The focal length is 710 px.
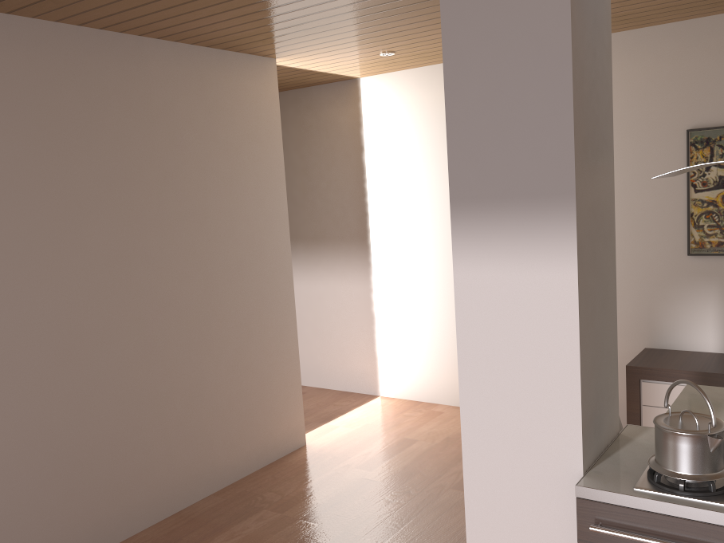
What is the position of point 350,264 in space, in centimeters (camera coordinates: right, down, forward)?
(-10, -6, 614)

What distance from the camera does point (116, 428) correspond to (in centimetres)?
375

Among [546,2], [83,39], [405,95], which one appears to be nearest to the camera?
[546,2]

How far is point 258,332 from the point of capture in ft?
15.3

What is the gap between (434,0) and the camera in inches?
139

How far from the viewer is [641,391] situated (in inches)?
172

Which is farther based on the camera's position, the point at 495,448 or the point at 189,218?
the point at 189,218

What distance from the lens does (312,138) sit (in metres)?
6.19

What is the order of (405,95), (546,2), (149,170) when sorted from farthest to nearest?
1. (405,95)
2. (149,170)
3. (546,2)

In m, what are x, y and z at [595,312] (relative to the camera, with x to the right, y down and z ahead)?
(0.72, 0.13, 2.19)

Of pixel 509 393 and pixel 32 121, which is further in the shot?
pixel 32 121

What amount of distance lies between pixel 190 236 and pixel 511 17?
2.61 m

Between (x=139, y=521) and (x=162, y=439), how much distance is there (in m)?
0.45

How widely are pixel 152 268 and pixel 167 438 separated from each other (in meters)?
0.98

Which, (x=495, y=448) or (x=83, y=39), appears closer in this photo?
(x=495, y=448)

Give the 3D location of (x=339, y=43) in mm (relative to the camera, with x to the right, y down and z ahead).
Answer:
(-141, -1417, 4409)

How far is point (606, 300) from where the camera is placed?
7.49 feet

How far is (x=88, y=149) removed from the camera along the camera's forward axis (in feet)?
11.8

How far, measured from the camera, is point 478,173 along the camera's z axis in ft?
7.14

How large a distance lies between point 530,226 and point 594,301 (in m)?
0.32

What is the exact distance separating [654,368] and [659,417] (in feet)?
7.88

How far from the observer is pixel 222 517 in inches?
158

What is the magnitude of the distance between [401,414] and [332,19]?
123 inches
